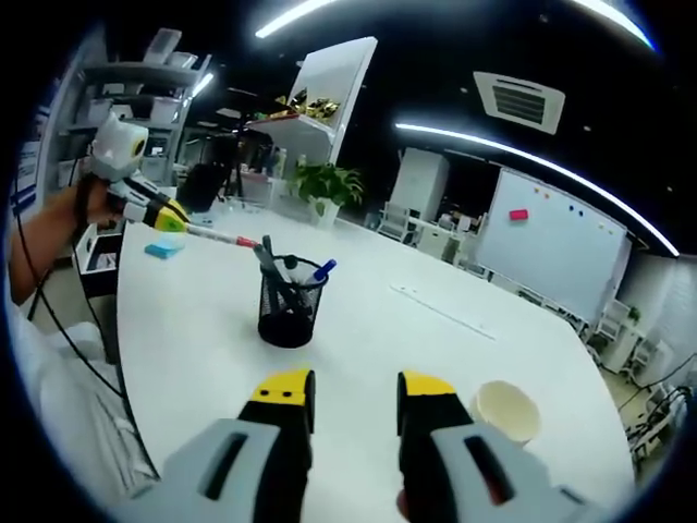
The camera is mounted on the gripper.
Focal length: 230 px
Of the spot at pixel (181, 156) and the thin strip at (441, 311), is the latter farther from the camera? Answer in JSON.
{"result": false}
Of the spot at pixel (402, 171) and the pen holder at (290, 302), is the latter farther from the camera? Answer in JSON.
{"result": false}
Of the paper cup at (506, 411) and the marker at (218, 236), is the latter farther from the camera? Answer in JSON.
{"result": true}
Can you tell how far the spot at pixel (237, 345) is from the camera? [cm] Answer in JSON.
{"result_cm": 24.7}
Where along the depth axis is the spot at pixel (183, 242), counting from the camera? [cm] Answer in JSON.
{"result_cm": 46.7}
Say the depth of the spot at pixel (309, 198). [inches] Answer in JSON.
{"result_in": 40.1}
